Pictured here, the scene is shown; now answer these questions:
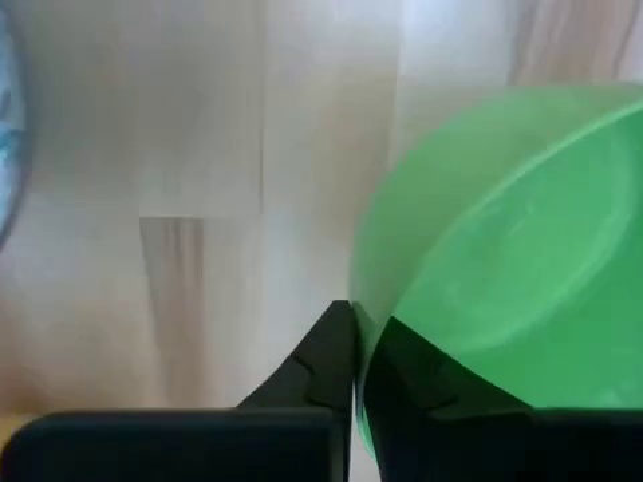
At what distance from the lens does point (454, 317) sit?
138 millimetres

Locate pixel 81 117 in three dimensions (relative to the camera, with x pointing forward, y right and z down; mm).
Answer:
(136, -76, -39)

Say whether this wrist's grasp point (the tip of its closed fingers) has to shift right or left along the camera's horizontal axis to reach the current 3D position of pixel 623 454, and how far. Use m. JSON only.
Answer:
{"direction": "right", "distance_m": 0.017}

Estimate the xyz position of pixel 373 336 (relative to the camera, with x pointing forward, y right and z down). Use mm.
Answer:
(85, 10, 19)

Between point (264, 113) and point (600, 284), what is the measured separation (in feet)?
0.395

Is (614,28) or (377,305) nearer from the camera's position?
(377,305)

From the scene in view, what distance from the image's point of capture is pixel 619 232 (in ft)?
0.430

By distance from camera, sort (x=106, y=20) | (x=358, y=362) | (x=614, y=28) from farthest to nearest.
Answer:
1. (x=614, y=28)
2. (x=106, y=20)
3. (x=358, y=362)

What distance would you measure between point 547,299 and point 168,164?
0.133 meters

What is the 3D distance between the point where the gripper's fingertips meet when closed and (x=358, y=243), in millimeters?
43

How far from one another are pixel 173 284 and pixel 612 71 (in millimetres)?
177

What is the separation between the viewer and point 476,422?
45 millimetres

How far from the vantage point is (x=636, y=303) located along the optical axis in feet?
0.429

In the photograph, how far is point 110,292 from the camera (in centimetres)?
16.2

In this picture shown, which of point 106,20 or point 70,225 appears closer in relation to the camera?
point 106,20

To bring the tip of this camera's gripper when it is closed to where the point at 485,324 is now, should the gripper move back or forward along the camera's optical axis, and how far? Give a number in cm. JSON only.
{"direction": "forward", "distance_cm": 3.4}

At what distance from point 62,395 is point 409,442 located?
169 millimetres

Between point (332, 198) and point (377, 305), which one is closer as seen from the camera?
point (377, 305)

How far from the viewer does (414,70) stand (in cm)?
14.4

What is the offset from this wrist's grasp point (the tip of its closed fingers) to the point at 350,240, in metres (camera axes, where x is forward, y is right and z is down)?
(0.058, 0.002, -0.020)

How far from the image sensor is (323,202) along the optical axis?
0.159 meters

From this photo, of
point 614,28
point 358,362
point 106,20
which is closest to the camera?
point 358,362

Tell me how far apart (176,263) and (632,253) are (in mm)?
151

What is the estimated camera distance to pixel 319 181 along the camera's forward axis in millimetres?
156

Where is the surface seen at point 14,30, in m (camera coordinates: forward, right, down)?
(0.124, -0.090, -0.062)

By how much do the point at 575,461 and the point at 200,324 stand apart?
0.154m

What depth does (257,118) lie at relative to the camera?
0.144 metres
